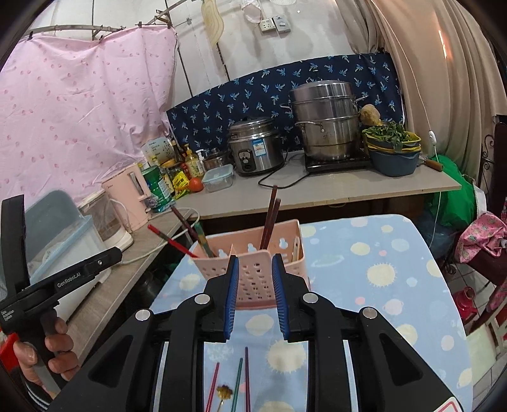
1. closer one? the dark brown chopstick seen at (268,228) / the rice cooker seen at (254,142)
dark brown chopstick
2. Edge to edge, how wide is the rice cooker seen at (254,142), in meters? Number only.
0.244
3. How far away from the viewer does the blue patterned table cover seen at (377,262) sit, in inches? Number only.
13.9
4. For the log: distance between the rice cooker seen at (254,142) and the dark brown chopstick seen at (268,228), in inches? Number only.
25.9
